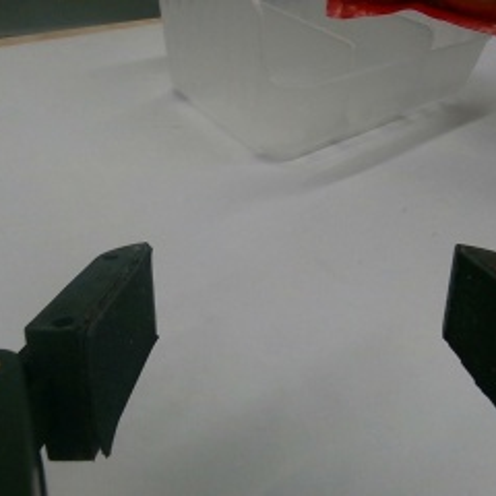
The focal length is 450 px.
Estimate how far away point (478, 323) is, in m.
0.09
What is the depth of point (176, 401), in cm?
16.1
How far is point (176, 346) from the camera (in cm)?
17.7
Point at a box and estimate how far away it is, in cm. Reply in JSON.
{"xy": [257, 65], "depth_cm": 23.6}
